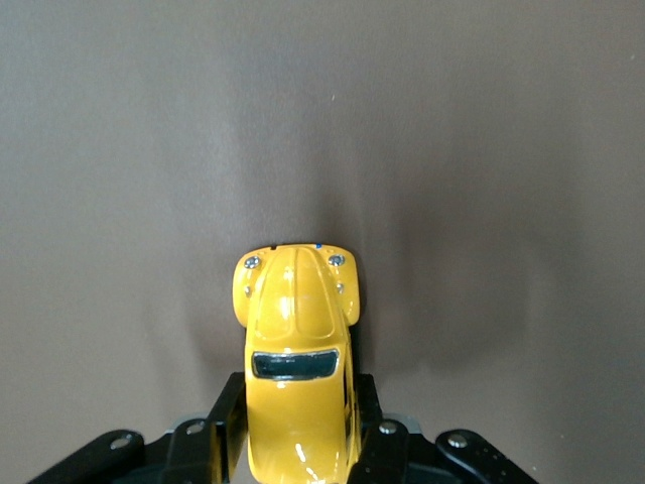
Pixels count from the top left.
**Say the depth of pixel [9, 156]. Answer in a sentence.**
It's 15.2 centimetres away.

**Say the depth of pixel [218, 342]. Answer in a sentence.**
It's 16.1 centimetres away.

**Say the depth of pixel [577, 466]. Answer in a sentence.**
It's 16.6 centimetres away.

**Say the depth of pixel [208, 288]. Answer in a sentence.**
It's 15.8 centimetres away.

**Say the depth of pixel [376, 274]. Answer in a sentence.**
It's 15.6 centimetres away.

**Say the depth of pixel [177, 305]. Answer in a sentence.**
It's 15.9 centimetres away.

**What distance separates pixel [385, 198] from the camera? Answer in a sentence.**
It's roughly 15.2 centimetres from the lens.

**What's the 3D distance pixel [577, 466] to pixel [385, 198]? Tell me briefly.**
Just about 14.2 centimetres.

